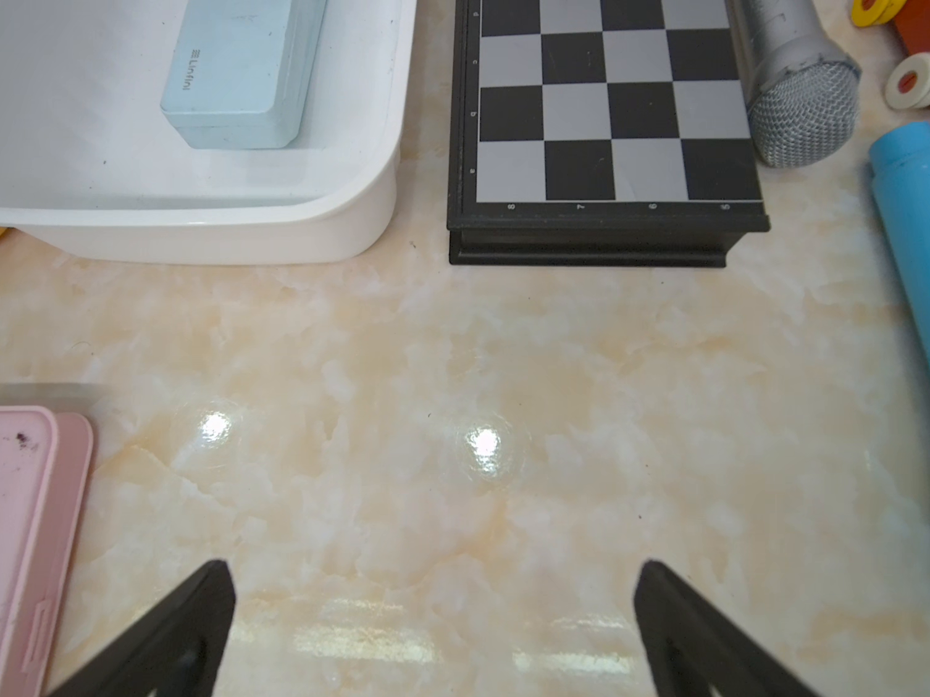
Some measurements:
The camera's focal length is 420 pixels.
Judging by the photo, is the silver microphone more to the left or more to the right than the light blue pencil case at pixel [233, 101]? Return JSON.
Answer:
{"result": "right"}
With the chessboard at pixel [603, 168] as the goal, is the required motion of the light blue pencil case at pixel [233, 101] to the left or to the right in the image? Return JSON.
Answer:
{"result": "right"}
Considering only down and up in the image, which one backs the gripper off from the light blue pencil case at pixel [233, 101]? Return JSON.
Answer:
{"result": "down"}
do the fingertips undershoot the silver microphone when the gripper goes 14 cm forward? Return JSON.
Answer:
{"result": true}
